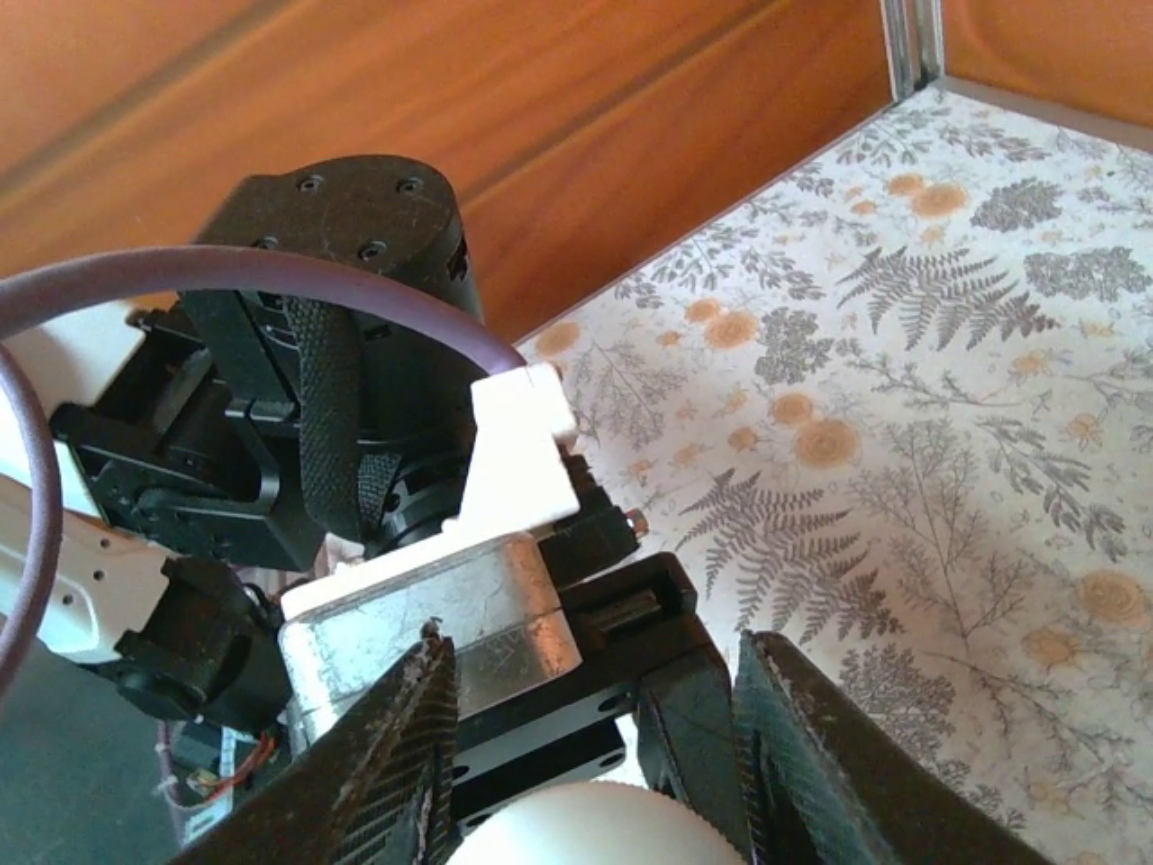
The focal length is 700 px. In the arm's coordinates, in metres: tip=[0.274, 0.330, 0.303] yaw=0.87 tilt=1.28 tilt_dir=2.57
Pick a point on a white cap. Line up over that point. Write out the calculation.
White cap: pixel (593, 833)
Where the gripper would land: (741, 828)
Error right in the picture ≈ 0.004 m
Error up in the picture ≈ -0.024 m
Picture right, in the arm's axes = (cos(yaw), sin(yaw)) = (cos(0.87), sin(0.87)) = (0.645, 0.764)
Picture up, in the arm's axes = (-sin(yaw), cos(yaw)) = (-0.764, 0.645)
Move = error right × picture right + error up × picture up = 0.004 × (0.645, 0.764) + (-0.024) × (-0.764, 0.645) = (0.021, -0.012) m
Target = tip + move = (0.274, 0.330) + (0.021, -0.012) = (0.295, 0.318) m
Length of the move = √(0.021² + (-0.012)²) = 0.024 m
Already lined up (within 0.02 m)? 0.024 ≥ 0.02, so no
